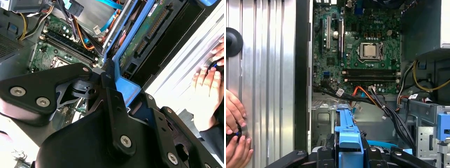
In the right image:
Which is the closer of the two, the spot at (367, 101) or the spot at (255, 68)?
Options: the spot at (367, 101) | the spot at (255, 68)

the spot at (367, 101)

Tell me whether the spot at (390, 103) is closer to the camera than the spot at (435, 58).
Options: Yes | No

No

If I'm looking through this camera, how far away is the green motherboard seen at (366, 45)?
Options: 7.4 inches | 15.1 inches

15.1 inches

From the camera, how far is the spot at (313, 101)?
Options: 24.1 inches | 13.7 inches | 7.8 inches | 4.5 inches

13.7 inches

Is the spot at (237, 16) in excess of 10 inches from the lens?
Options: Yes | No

Yes

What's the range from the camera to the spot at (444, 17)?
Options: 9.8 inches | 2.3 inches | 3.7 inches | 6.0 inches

9.8 inches

